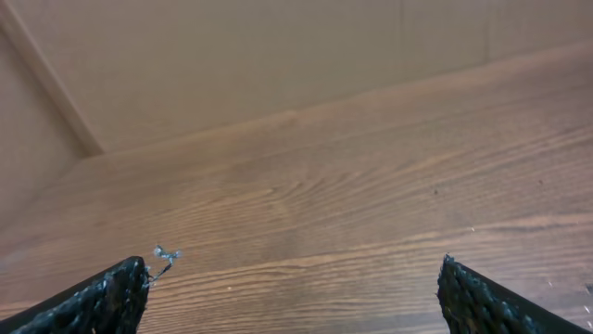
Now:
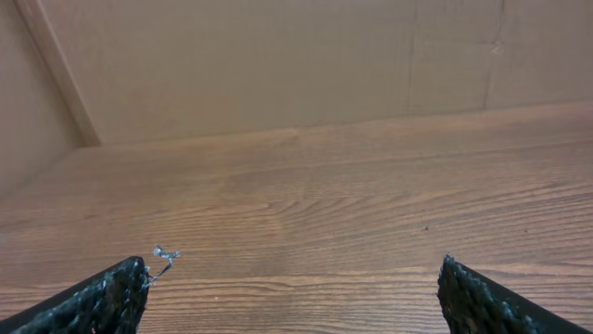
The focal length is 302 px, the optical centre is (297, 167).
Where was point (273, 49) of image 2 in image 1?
[259, 31]
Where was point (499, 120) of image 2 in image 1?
[503, 72]
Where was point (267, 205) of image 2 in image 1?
[271, 190]
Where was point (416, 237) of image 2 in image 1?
[426, 203]
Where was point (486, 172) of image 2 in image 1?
[494, 127]
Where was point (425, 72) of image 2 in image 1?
[420, 33]
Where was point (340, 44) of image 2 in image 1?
[327, 16]
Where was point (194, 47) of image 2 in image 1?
[178, 41]
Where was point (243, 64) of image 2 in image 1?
[230, 51]
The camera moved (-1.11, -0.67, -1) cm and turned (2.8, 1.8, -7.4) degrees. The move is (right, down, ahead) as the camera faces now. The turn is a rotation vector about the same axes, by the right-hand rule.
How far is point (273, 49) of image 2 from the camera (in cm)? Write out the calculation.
Match in image 1: (259, 31)
Lens distortion: small
Corrected for the turn = (259, 31) rotated by (-2.8, -1.8, 7.4) degrees = (267, 44)
Shift in x = 267 - 273 = -6 px, too small to triangulate
Depth by eye ~ 55.5 cm
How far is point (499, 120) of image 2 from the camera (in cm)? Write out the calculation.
Match in image 1: (503, 72)
Lens distortion: small
Corrected for the turn = (503, 72) rotated by (-2.8, -1.8, 7.4) degrees = (496, 115)
Shift in y = 115 - 120 = -5 px, too small to triangulate
Depth by eye ~ 53.5 cm
